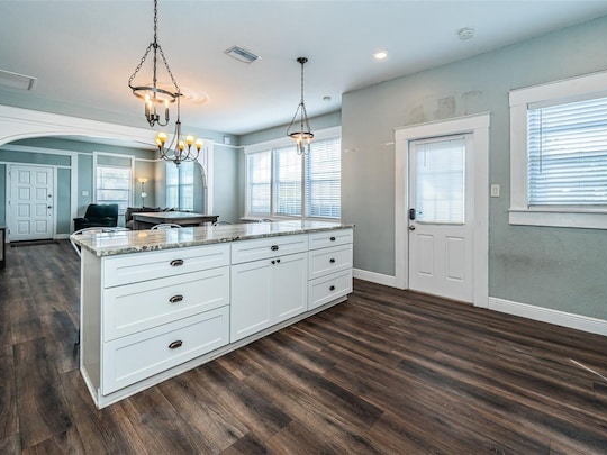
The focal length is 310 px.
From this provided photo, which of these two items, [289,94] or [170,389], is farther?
[289,94]

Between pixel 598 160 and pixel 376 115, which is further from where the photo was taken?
pixel 376 115

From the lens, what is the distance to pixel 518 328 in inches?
107

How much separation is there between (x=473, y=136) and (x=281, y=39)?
2308 millimetres

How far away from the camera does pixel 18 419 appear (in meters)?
1.63

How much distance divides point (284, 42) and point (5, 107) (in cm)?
441

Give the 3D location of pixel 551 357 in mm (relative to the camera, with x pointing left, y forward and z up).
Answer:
(-1834, 2191, -964)

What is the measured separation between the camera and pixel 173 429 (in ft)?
5.08

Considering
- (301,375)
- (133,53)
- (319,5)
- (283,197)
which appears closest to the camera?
(301,375)

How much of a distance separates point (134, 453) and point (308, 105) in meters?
4.92

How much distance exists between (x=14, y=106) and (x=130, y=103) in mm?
1531

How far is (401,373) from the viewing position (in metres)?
2.02

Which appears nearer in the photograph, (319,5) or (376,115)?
(319,5)

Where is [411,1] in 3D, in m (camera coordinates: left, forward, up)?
(-0.90, 2.51, 1.87)

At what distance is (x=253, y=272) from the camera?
2417mm

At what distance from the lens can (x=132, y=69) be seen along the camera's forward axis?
3879mm

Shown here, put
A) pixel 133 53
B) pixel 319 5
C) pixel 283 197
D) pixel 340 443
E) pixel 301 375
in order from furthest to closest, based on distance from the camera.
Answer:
pixel 283 197, pixel 133 53, pixel 319 5, pixel 301 375, pixel 340 443

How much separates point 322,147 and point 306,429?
15.5ft

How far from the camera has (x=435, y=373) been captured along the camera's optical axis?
202cm

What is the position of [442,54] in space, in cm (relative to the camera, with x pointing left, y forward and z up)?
(-154, 332, 191)

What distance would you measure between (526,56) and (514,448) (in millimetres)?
3392

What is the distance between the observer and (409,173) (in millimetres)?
3949

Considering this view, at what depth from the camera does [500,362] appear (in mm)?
2140
